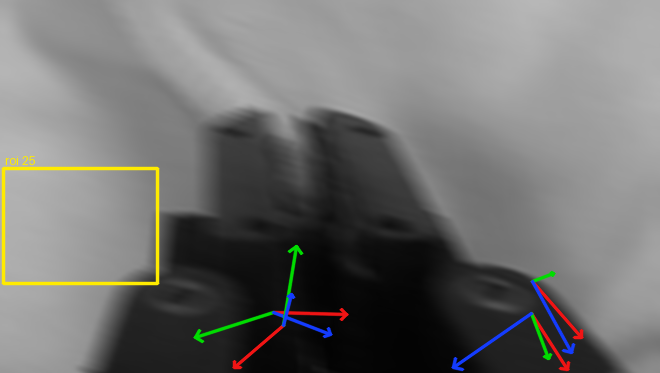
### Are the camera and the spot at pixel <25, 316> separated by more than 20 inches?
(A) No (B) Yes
A

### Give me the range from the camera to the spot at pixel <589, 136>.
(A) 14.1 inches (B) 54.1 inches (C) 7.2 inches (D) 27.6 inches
C

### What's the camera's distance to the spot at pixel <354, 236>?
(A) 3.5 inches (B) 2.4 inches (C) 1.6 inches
A

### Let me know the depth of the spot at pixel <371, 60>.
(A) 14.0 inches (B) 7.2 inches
B

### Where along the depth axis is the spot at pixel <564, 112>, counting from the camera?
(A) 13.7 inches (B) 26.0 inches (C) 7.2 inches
C

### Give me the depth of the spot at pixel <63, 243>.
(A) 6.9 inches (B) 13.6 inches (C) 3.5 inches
A

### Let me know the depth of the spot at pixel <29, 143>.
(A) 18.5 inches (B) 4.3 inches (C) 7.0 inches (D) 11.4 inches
C

